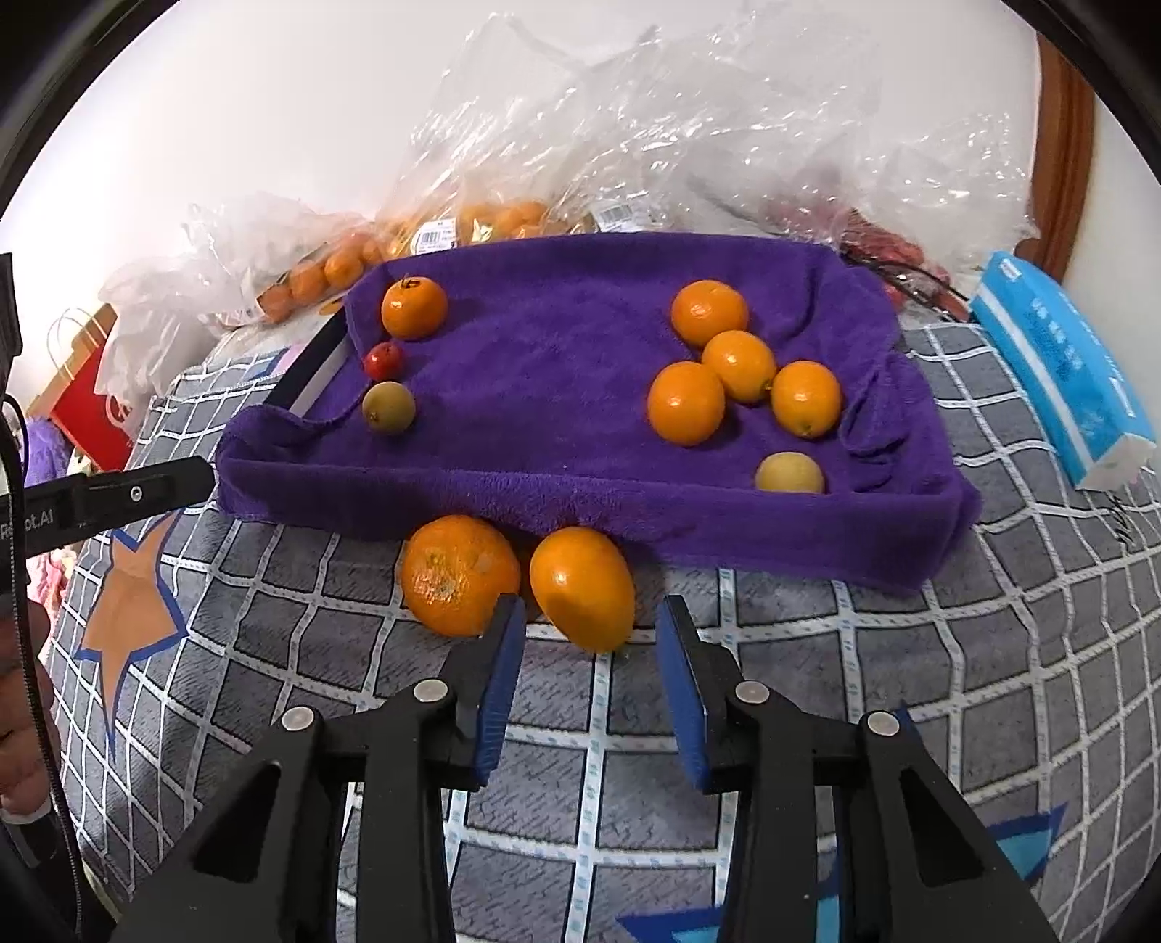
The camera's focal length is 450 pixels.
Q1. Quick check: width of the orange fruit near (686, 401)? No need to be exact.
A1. 3 cm

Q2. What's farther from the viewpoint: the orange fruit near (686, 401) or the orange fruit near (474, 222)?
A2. the orange fruit near (474, 222)

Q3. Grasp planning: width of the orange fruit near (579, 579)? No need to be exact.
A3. 3 cm

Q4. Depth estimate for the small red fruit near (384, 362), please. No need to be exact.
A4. 23 cm

